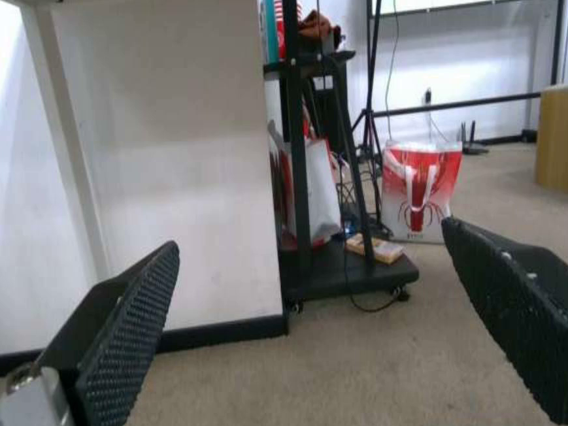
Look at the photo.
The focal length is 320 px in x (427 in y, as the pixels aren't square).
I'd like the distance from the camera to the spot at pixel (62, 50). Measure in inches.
Roughly 28.7 inches from the viewpoint.

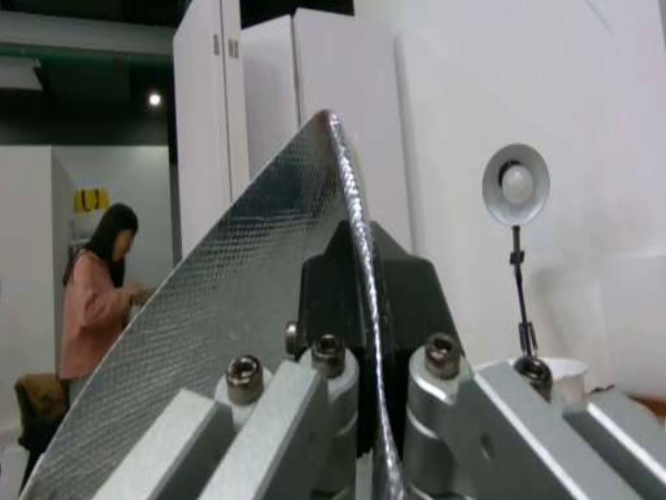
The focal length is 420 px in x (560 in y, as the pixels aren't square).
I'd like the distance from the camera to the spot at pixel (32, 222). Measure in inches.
Roughly 121.3 inches from the viewpoint.

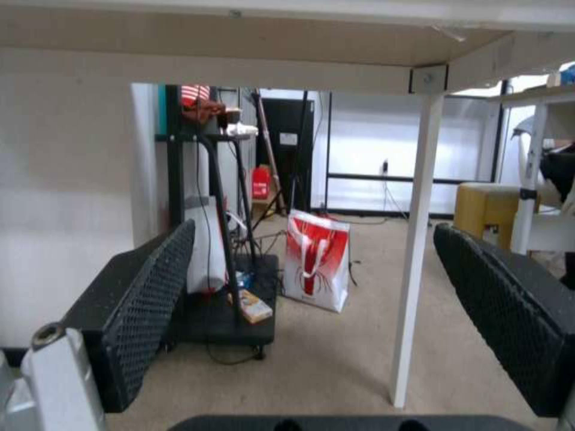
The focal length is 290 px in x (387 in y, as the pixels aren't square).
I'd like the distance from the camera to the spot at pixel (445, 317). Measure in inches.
Roughly 52.5 inches from the viewpoint.

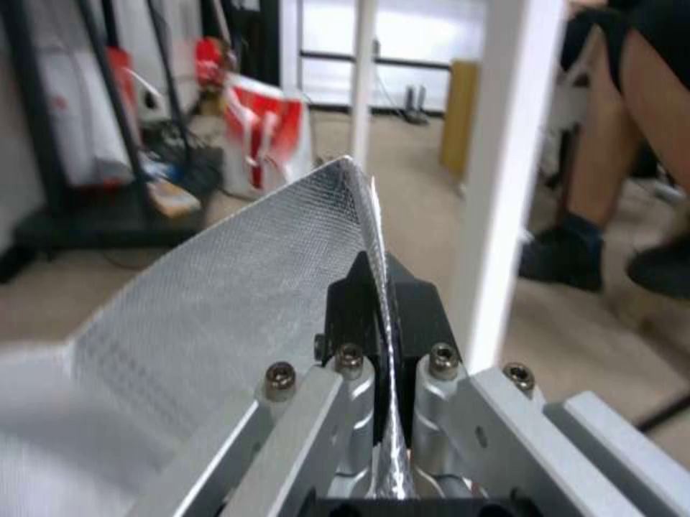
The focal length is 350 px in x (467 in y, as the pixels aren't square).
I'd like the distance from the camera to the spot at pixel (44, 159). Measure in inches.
Roughly 33.4 inches from the viewpoint.

